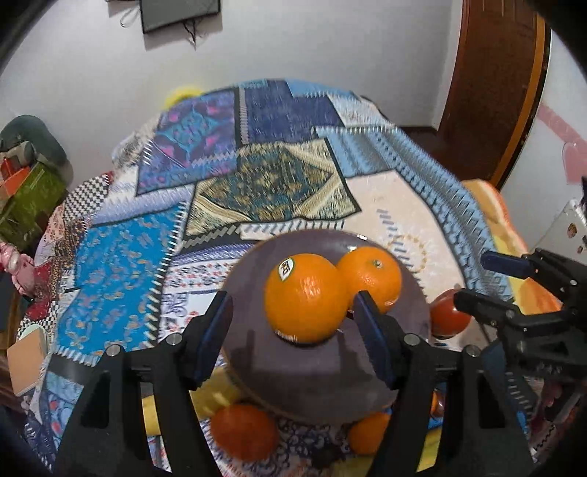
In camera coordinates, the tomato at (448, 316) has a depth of 16.1 centimetres.
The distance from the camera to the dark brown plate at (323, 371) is 15.7 centimetres.
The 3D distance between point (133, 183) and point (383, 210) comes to 42.3 centimetres.
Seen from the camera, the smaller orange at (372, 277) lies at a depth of 17.4 centimetres.
